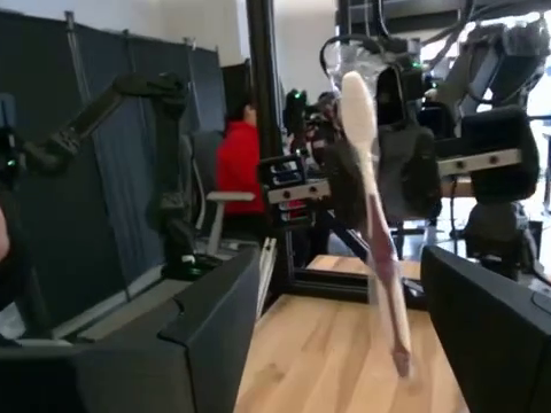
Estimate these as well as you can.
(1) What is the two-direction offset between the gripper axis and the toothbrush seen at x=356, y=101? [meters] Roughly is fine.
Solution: 0.01 meters right, 0.04 meters up.
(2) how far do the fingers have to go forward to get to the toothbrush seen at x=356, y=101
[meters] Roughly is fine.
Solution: 0.08 meters.
